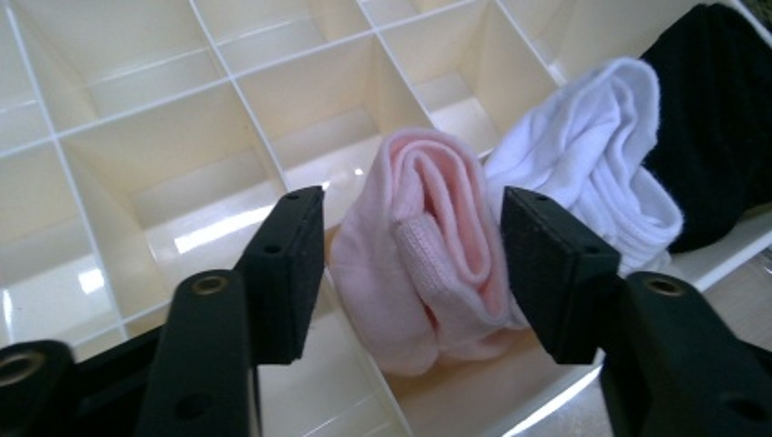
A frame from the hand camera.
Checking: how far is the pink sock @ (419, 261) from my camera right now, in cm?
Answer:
about 9.6 centimetres
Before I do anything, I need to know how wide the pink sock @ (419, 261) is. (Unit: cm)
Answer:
about 4.8 centimetres
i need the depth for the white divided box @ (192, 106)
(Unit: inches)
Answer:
about 5.5 inches
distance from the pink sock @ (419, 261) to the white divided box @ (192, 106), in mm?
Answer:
about 101 millimetres
